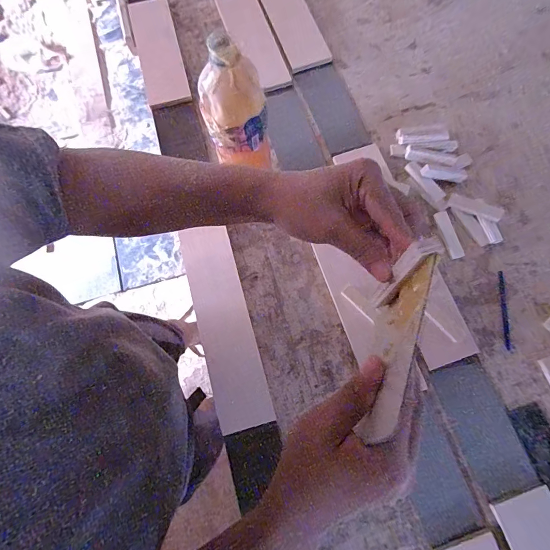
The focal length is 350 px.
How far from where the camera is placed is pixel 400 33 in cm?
75.0

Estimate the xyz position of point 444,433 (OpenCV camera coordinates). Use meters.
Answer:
(0.268, 0.250, 0.554)

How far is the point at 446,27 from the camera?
74.9cm

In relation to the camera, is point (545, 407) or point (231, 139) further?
point (545, 407)

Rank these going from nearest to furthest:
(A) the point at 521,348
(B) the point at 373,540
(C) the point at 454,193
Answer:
(B) the point at 373,540, (A) the point at 521,348, (C) the point at 454,193

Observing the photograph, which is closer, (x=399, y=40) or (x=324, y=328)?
(x=324, y=328)

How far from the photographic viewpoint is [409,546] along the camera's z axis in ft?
1.669

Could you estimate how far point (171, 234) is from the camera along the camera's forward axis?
146.8 centimetres

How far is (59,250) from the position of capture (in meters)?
1.436

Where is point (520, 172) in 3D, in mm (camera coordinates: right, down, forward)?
(465, -195, 664)

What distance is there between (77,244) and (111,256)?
14.4cm

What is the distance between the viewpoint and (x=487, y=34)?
744 millimetres

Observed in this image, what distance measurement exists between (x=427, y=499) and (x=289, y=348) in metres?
0.305

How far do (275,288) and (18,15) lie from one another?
226.1 centimetres

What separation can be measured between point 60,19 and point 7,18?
10.92 inches

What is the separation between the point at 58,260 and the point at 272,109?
1.175m

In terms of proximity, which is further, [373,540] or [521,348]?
[521,348]

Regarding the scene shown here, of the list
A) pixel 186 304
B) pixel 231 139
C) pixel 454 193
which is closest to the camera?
pixel 231 139

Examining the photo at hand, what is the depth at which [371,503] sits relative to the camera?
1.726ft

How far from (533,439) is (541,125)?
580 millimetres

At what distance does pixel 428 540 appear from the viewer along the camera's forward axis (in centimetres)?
51.2

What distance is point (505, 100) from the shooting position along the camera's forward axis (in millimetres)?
703

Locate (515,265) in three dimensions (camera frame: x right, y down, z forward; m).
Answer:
(0.424, -0.017, 0.617)
